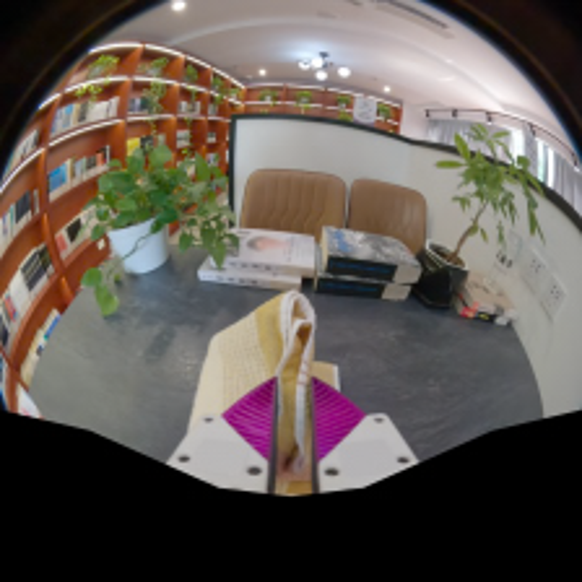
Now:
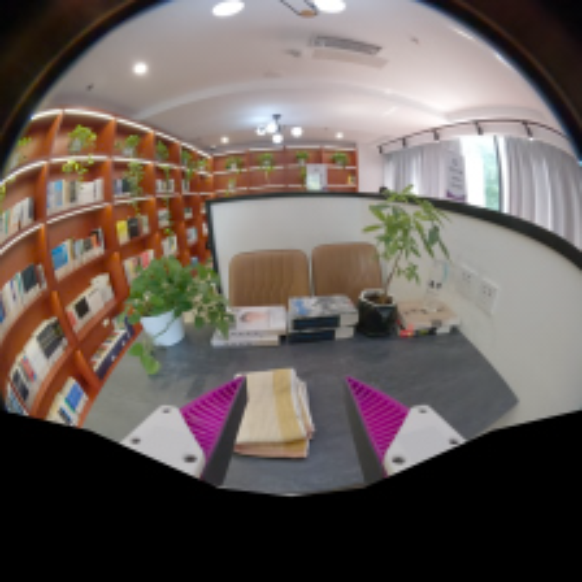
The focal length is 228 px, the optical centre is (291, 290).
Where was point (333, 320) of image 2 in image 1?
[387, 271]
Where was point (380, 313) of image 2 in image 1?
[451, 275]
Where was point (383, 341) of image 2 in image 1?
[441, 317]
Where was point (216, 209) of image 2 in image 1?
[242, 123]
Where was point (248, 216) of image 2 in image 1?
[278, 136]
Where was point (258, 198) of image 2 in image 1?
[293, 119]
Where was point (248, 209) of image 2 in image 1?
[279, 128]
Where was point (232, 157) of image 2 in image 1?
[268, 90]
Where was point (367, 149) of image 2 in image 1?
[413, 110]
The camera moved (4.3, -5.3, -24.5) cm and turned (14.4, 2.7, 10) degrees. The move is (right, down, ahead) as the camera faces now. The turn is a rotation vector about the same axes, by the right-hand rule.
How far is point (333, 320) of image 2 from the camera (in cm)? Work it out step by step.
Same point in image 1: (387, 271)
Lens distortion: too large to triangulate
Depth ≈ 68.0 cm
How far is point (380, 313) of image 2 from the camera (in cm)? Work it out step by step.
Same point in image 1: (451, 275)
Lens distortion: too large to triangulate
Depth ≈ 65.1 cm
